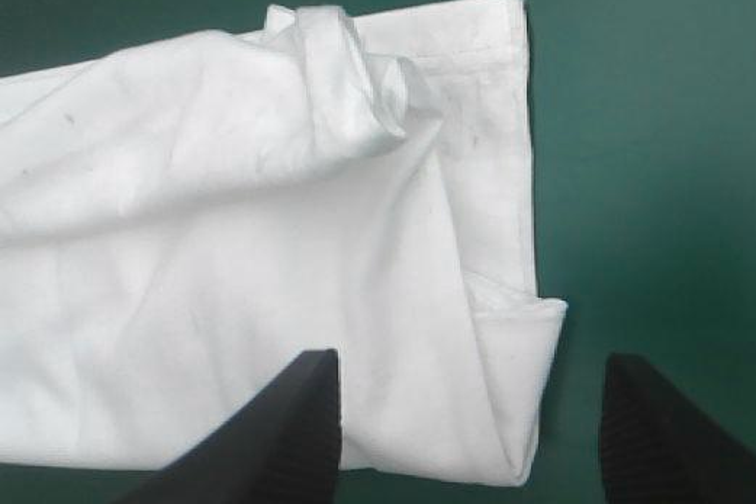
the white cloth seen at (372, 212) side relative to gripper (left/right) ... left
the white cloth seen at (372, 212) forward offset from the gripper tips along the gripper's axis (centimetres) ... 12.2
